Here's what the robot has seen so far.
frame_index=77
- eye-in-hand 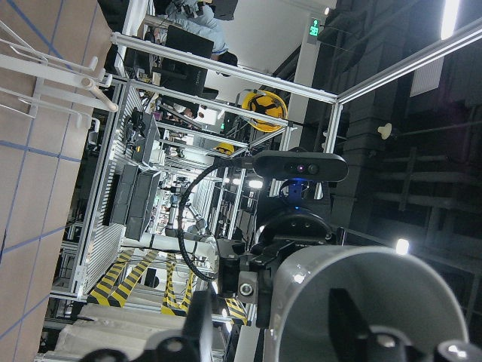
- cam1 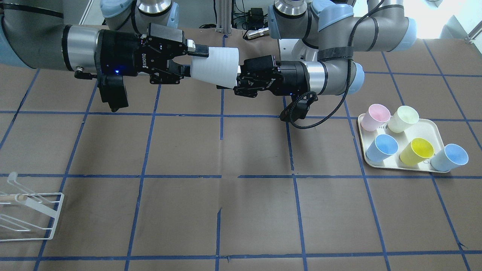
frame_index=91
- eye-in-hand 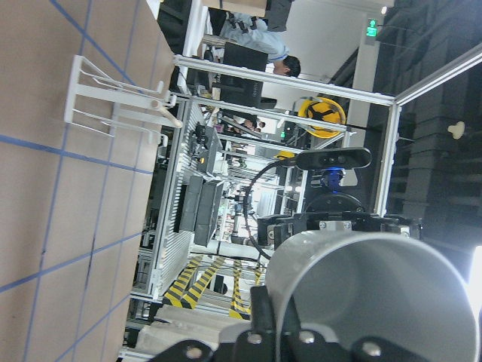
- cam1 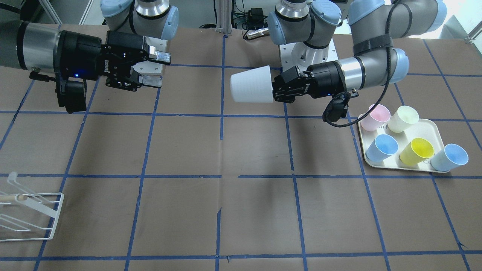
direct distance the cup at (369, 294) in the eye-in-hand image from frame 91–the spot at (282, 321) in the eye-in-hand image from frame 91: 0.09 m
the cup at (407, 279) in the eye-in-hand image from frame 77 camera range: 0.17 m
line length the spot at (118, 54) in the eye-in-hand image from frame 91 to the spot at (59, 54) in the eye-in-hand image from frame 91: 0.26 m
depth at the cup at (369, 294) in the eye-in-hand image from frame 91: 0.19 m
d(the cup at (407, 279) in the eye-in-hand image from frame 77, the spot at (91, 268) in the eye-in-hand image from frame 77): 1.95 m
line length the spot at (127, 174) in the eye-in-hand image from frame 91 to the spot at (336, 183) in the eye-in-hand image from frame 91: 0.83 m
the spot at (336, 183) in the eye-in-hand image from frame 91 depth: 0.41 m
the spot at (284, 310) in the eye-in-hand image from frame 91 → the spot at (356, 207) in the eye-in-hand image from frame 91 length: 0.29 m
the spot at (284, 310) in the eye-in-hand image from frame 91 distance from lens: 0.13 m
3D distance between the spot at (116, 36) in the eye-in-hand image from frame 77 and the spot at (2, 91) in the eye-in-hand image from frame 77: 0.71 m
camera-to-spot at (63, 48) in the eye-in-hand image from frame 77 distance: 0.87 m
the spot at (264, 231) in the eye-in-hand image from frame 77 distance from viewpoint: 0.30 m
